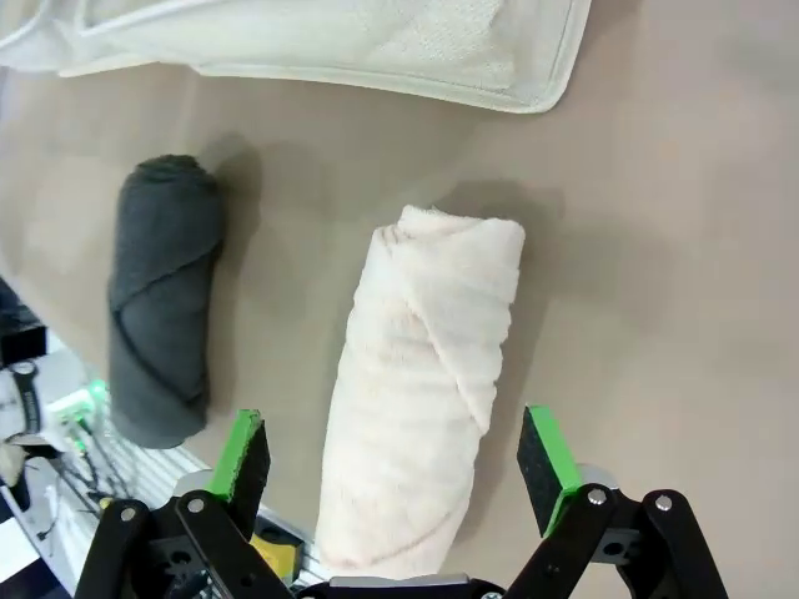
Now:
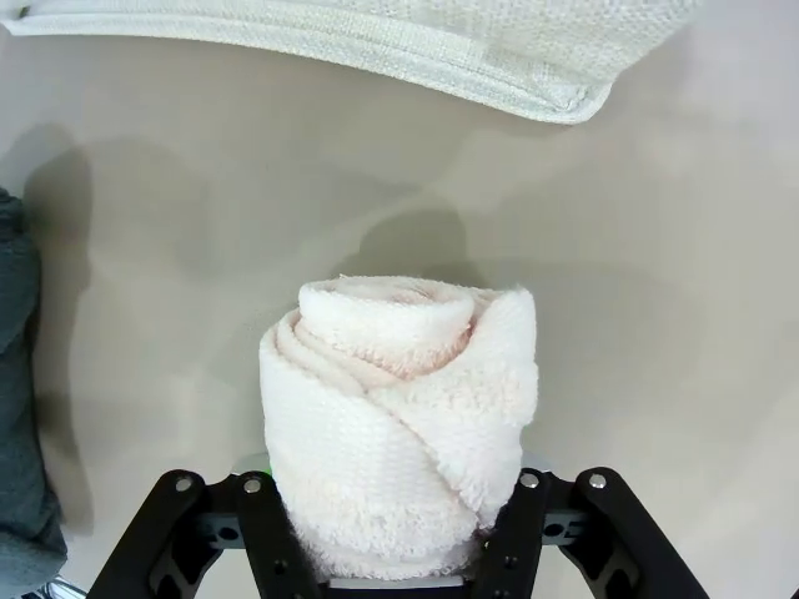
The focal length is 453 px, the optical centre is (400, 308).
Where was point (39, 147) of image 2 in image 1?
[226, 145]
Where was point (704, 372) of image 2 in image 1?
[669, 292]
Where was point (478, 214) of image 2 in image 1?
[485, 176]
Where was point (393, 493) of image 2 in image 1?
[385, 290]
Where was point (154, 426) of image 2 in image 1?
[289, 319]
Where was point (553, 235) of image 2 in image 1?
[534, 187]
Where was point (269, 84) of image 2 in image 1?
[365, 107]
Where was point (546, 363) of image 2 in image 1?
[535, 274]
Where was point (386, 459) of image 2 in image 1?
[383, 272]
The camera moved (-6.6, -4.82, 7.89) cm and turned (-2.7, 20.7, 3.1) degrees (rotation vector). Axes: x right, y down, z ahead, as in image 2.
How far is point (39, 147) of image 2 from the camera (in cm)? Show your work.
Match in image 1: (226, 145)
Lens distortion: too large to triangulate
Estimated depth ≈ 14.2 cm
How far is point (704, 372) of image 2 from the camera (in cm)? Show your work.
Match in image 1: (669, 292)
Lens distortion: too large to triangulate
Estimated depth ≈ 14.8 cm
